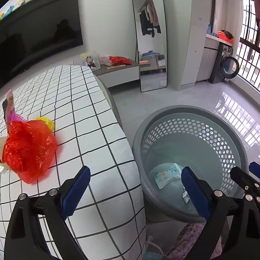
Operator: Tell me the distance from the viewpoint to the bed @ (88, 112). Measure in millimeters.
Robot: Somewhere near 242 mm.
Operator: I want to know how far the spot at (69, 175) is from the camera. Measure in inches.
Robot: 6.2 in from the camera.
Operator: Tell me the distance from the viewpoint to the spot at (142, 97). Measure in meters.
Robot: 1.482 m.
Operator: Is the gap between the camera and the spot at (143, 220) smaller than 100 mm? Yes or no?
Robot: No
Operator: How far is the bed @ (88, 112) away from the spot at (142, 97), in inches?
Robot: Best guess: 51.8 in.
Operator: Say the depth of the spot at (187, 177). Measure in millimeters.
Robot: Roughly 93 mm.
